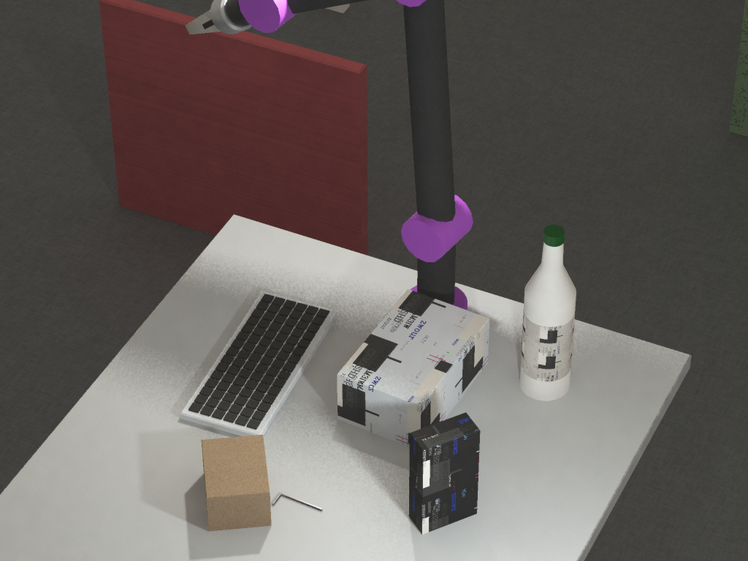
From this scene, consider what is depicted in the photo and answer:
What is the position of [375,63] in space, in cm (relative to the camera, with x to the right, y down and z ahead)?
(0.3, -53.8, 560.5)

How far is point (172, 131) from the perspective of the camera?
194.99 inches

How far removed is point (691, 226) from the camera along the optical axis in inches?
201.63

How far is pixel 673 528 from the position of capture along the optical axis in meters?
4.417

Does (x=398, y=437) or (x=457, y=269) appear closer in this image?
(x=398, y=437)

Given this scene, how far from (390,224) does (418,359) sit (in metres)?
1.806

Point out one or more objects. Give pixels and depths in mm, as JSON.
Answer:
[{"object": "keyboard", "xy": [259, 365], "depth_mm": 3443}, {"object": "hex key", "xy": [296, 500], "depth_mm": 3247}]

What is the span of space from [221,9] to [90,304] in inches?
66.07

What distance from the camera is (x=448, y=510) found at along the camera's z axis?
3194 millimetres

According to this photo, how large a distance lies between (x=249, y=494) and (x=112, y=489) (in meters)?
0.229

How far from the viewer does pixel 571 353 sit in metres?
3.380

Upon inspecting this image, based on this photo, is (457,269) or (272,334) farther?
(457,269)

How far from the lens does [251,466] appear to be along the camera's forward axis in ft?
10.521

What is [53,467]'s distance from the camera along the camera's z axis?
3303 millimetres

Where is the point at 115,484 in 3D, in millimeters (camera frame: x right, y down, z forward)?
(-375, 296, 3277)

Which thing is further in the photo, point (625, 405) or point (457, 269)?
point (457, 269)

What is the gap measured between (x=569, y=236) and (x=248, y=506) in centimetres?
205.4

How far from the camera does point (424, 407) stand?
3278 mm
